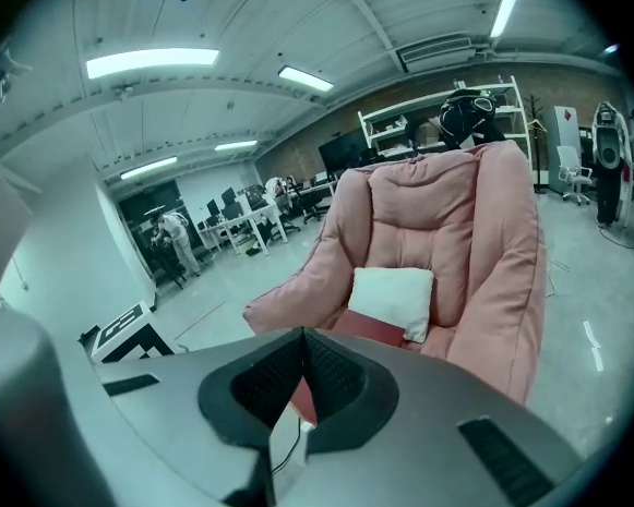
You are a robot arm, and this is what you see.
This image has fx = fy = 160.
### Which is the far one, the surface at column 254, row 130 or the pillow at column 392, row 298?
The surface at column 254, row 130

### quick q: the chair at column 453, row 208 farther from cam than the surface at column 182, row 258?
No

### How far apart, point to point, are the chair at column 453, row 208 and the surface at column 455, row 227? (in m)
0.05 m

### How do the surface at column 455, row 227 and the surface at column 199, row 158 compare, which is closer to the camera?
The surface at column 455, row 227

### Tell me how far into the scene the surface at column 238, row 238 sits, measured from the camera. (in m)
3.13 m

### Any idea how far the pillow at column 392, row 298 is from the surface at column 254, row 130? (in m)
4.80 m

